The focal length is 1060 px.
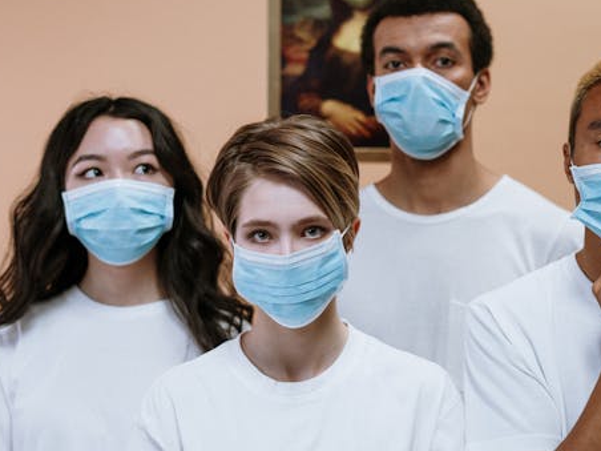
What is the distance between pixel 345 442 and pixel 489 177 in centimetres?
94

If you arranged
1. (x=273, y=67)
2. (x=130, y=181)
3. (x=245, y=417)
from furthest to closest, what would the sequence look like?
(x=273, y=67), (x=130, y=181), (x=245, y=417)

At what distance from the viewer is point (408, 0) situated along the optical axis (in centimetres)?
265

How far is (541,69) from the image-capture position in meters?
3.61

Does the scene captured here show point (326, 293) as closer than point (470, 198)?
Yes

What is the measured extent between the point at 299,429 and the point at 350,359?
0.55 feet

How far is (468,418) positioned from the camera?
1.95 m

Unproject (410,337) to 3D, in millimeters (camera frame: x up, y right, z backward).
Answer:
(-263, 258, -2497)

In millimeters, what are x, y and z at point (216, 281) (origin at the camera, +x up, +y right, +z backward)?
(-135, -204, -2609)

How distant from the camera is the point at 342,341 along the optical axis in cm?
207

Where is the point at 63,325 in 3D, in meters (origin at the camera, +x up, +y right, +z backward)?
(-0.23, -0.54, -2.49)

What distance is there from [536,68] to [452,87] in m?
1.15

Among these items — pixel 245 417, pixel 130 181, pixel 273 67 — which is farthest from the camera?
pixel 273 67

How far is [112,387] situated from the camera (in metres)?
2.39

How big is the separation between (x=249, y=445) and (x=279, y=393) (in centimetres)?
11

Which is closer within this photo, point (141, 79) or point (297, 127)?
point (297, 127)

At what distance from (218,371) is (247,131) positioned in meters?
0.47

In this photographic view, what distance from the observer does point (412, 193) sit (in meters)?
2.63

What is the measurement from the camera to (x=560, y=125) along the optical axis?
11.8 ft

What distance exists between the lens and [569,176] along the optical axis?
2.03 metres

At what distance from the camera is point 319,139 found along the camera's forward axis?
6.71 feet

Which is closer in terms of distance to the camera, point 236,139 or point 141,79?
point 236,139

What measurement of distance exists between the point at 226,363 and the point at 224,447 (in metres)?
0.17
